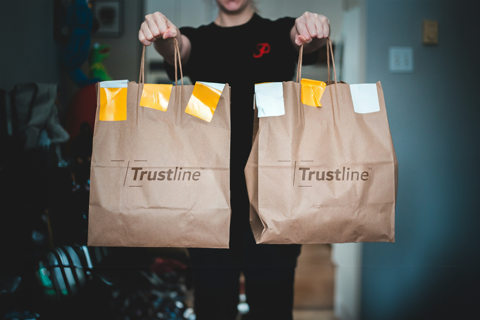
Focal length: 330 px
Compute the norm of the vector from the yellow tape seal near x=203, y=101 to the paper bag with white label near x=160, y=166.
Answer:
about 18.0 centimetres
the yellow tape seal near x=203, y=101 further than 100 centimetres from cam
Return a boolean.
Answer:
false
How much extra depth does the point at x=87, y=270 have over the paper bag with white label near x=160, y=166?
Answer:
about 27.1 centimetres
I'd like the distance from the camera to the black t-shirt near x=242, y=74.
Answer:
about 98.9 centimetres
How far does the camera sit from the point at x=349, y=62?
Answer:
about 131.7 centimetres
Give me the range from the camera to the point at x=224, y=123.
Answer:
about 78.4 centimetres
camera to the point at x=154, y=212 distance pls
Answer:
about 76.5 centimetres
